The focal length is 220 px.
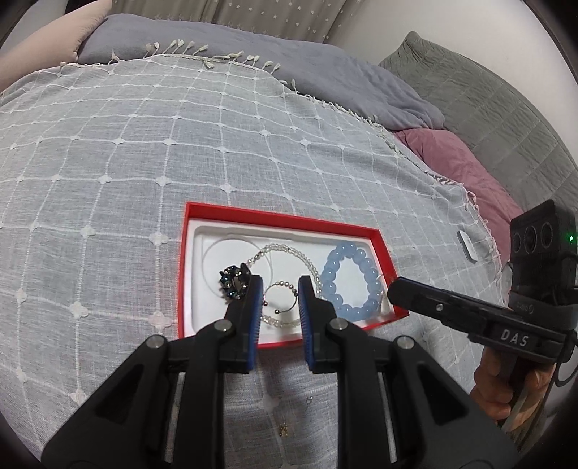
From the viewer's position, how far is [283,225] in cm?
17.3

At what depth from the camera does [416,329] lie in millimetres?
220

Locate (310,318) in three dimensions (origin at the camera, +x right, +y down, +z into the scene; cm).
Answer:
(1.2, 3.7, 8.4)

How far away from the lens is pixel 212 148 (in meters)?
0.26

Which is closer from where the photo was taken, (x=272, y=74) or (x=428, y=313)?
(x=428, y=313)

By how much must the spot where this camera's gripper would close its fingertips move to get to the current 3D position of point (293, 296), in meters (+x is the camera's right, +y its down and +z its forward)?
(0.010, 0.012, 0.016)

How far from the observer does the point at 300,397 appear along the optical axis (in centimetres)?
14.0

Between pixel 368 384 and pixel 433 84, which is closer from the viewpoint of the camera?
pixel 368 384

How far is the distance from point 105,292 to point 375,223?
0.34 metres

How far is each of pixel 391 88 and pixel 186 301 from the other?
1.19 metres

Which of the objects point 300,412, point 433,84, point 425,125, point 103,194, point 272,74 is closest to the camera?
point 300,412

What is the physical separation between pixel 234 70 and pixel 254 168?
0.38 metres

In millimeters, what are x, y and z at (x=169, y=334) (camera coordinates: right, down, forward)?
(-80, 77, 133)

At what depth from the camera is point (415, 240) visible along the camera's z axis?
33.4 cm

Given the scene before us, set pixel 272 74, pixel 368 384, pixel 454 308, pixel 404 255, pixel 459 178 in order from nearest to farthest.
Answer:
pixel 368 384
pixel 454 308
pixel 404 255
pixel 272 74
pixel 459 178

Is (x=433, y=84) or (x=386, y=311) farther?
(x=433, y=84)

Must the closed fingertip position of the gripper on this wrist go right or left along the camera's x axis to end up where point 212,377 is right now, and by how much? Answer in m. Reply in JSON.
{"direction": "left", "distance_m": 0.020}

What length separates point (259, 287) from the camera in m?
0.11

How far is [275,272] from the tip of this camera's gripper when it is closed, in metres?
0.03

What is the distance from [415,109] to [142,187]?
1.05 meters

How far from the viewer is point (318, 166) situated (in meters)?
0.34

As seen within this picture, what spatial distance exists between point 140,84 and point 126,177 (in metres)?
0.28

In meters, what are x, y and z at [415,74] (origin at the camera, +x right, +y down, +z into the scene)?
(0.827, -0.930, 0.921)

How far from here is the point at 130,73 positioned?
32.2cm

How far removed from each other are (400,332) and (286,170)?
25.2cm

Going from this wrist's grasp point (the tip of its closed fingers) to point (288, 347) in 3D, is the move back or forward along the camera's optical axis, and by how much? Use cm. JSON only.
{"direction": "forward", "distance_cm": 3.2}

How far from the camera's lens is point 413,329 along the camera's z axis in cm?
21.9
